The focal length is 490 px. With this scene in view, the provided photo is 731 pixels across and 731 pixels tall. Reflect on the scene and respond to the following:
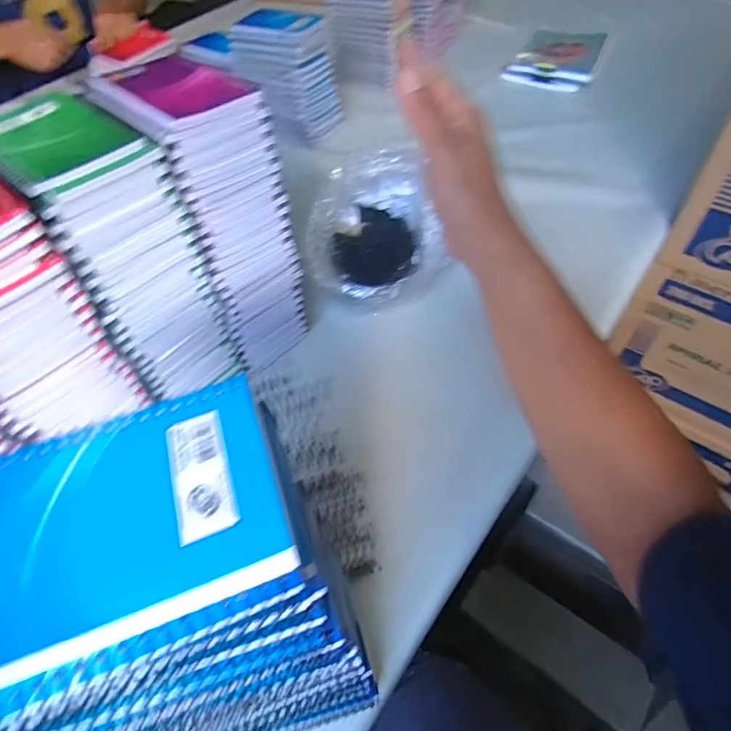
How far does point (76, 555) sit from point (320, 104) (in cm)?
81.2

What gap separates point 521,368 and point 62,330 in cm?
32.5

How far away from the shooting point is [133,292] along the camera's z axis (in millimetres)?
390

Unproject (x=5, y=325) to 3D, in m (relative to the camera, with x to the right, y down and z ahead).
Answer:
(-0.241, -0.027, 0.326)

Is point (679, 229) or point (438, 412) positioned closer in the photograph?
point (438, 412)

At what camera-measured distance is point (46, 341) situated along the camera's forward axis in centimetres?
35.2

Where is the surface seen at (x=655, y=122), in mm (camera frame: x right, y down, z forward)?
(686, -576, 1156)

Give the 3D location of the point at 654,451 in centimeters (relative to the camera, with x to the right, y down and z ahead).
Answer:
(16.8, 5.0, 28.3)

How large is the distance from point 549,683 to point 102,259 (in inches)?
37.51

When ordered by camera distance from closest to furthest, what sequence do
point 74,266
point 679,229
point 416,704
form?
point 74,266 → point 416,704 → point 679,229

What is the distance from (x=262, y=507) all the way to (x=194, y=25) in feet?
4.560

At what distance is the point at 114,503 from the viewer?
0.172 meters

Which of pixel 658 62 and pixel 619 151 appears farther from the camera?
pixel 619 151

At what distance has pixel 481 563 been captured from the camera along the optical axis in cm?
97.7

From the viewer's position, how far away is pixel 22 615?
152mm

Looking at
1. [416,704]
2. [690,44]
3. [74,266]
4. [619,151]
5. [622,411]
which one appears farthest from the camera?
[619,151]

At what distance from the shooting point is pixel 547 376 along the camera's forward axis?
30.8 centimetres

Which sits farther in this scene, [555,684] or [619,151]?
[619,151]

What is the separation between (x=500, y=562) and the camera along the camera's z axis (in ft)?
3.214

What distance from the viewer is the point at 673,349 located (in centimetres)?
79.7

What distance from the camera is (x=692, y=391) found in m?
0.823

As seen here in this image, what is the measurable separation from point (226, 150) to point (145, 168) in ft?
0.224

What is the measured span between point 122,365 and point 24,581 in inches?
11.02
